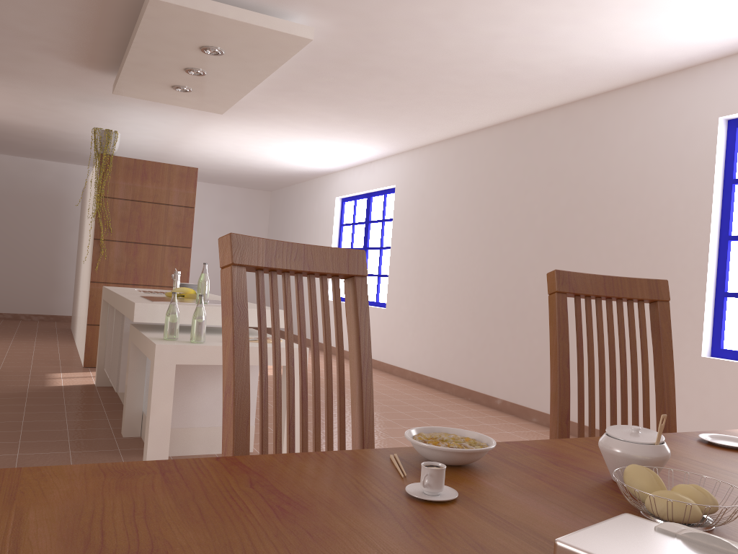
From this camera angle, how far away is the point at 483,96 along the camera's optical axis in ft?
16.2

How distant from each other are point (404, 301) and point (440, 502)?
20.5ft

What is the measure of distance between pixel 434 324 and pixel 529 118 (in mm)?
2205

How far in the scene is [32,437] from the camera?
352cm

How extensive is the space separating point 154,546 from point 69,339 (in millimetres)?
8197

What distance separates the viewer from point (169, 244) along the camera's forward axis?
20.5 feet

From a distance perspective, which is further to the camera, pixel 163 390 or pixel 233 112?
pixel 233 112

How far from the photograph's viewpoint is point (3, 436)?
349cm

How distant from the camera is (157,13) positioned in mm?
3462

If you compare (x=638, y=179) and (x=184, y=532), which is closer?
(x=184, y=532)

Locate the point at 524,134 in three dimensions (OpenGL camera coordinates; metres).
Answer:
(1.31, 1.20, -5.40)

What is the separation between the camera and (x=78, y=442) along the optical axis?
3.49 metres

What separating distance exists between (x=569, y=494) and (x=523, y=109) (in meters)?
4.77

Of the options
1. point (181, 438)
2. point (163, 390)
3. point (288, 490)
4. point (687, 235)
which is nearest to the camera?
point (288, 490)

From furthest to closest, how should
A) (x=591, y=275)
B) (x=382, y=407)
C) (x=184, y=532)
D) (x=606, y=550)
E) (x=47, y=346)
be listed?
(x=47, y=346) > (x=382, y=407) > (x=591, y=275) > (x=184, y=532) > (x=606, y=550)

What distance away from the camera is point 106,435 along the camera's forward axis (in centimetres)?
368

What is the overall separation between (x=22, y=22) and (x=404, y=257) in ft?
13.8

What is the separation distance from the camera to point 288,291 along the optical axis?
118cm

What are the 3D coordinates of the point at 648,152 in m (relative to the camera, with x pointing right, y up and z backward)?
(1.86, 0.83, -4.26)

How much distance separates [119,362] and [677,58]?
3993 millimetres

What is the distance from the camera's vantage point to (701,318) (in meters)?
3.83

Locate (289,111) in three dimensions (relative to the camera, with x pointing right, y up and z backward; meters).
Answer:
(-0.73, 1.51, -5.85)

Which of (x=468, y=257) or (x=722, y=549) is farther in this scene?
(x=468, y=257)
